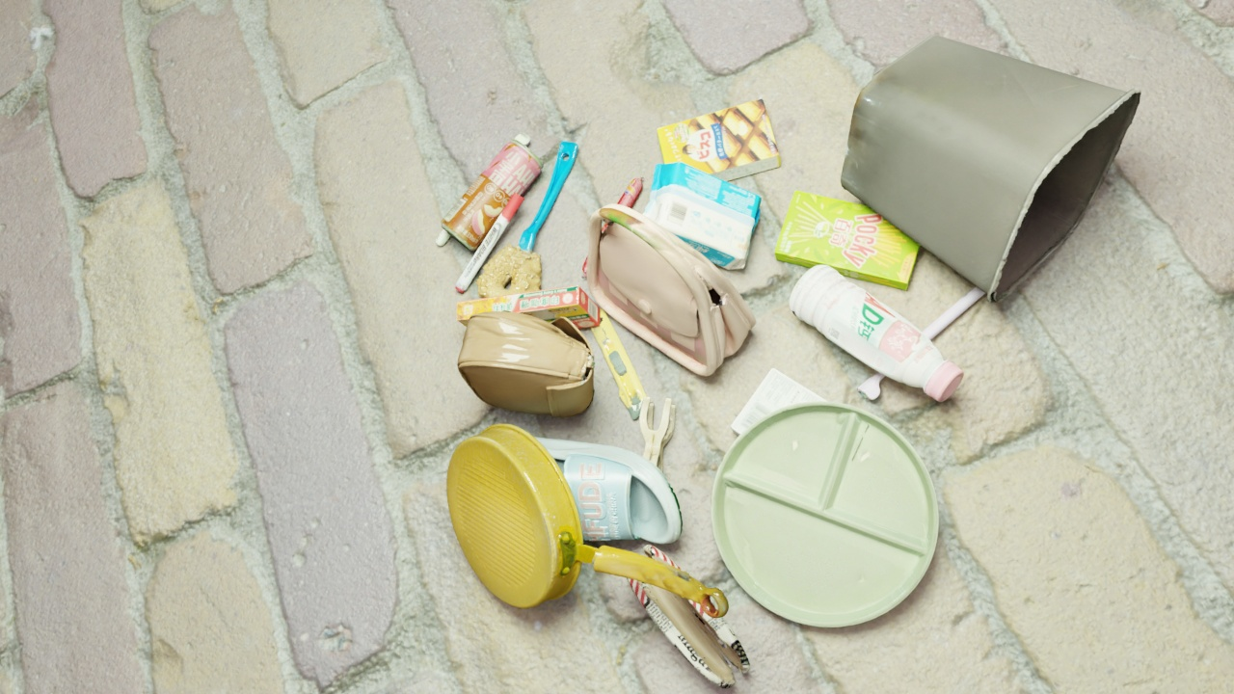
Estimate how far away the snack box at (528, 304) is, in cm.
106.1
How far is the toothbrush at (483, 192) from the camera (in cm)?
117.8
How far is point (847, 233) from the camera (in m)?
1.018
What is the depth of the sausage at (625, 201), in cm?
111.4
